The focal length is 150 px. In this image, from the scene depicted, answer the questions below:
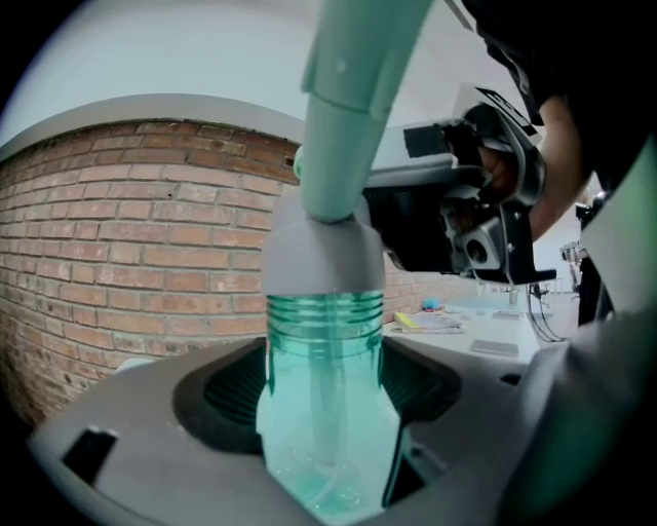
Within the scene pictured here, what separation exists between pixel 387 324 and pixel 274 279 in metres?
0.72

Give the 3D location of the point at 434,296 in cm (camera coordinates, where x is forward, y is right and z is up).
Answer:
(99.6, 79.3, -24.4)

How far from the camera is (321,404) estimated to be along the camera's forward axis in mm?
59

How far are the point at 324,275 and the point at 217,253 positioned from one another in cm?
41.1

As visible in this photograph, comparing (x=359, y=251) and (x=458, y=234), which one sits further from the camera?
(x=458, y=234)

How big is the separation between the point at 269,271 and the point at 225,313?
1.286ft

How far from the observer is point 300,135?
1.346ft

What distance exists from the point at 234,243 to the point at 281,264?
0.39 m

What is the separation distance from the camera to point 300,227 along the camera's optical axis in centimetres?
6.6

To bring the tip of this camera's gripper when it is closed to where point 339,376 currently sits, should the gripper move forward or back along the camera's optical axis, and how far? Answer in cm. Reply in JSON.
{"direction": "back", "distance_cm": 4.7}

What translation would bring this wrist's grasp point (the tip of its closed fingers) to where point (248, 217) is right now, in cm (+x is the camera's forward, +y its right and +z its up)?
(29.5, -22.9, 18.4)

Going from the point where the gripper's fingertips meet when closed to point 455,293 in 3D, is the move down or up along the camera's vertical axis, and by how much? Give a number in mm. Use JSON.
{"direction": "down", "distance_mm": 254}

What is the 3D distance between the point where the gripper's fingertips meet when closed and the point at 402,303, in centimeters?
77.3

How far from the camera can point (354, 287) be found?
0.214 feet

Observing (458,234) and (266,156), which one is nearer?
(458,234)

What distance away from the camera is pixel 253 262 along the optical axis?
15.93 inches

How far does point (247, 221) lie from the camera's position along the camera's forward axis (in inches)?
15.89

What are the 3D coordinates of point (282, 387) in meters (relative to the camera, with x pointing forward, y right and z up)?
(0.065, -0.022, -0.064)

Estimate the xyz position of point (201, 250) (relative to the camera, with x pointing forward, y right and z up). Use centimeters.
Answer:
(33.6, -32.2, 3.4)

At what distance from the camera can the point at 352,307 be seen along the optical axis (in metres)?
0.07

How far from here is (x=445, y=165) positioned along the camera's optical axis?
0.208ft

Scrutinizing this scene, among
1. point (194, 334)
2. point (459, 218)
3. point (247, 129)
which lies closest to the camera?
point (459, 218)

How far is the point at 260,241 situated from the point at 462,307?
123.3 centimetres

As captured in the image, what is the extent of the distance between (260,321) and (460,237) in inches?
18.03

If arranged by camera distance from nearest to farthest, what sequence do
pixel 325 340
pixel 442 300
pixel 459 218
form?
1. pixel 325 340
2. pixel 459 218
3. pixel 442 300

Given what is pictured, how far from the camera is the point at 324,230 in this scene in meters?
0.06

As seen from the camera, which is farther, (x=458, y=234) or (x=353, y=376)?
(x=458, y=234)
